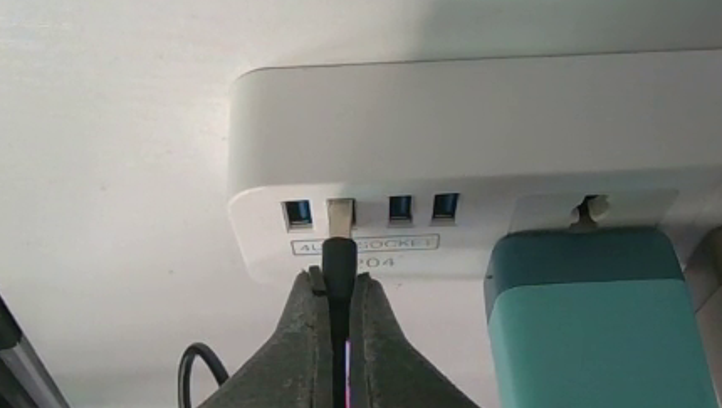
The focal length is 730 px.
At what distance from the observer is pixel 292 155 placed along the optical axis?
142 millimetres

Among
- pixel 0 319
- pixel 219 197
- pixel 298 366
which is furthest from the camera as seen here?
pixel 0 319

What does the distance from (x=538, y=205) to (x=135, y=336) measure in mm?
195

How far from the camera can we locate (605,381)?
0.142m

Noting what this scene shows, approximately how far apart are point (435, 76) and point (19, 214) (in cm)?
13.0

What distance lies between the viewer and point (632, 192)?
147 millimetres

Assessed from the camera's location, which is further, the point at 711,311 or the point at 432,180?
the point at 711,311

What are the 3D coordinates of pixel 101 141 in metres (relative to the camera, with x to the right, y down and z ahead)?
(-0.065, -0.015, 0.179)

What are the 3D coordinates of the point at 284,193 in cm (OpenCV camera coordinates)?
(-1.5, -0.2, 14.1)

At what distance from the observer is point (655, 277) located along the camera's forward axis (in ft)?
0.500

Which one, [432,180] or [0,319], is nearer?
[432,180]

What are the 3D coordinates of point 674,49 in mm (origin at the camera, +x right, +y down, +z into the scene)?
(68, -34, 158)

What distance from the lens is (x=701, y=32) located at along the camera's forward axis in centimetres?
15.5

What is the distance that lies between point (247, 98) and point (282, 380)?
0.251 ft

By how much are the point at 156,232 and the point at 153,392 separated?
16.1cm

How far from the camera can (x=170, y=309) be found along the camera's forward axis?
26.8 centimetres

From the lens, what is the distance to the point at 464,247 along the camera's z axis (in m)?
0.165

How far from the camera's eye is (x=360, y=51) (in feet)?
0.509

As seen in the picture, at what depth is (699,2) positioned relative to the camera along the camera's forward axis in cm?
14.7

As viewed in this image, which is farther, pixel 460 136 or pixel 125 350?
pixel 125 350

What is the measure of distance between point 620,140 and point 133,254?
15.3cm

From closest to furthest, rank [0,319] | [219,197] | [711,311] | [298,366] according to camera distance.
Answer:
[298,366] → [711,311] → [219,197] → [0,319]

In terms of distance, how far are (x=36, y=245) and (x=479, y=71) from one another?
149 millimetres
